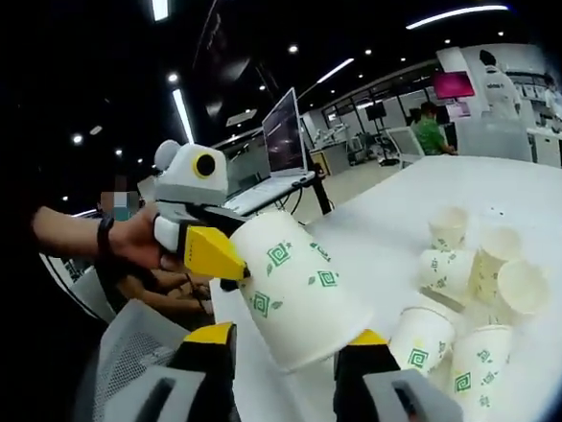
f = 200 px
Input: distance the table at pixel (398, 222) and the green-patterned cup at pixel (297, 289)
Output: around 44.2 centimeters
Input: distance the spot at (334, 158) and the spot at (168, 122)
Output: around 372.6 centimeters
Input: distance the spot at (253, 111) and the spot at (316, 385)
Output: around 526.5 centimeters
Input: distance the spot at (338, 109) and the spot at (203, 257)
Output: around 630.5 centimeters
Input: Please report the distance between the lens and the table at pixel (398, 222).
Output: around 42.8 centimeters
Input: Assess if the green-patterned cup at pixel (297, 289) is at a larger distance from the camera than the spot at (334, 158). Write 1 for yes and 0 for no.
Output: 0
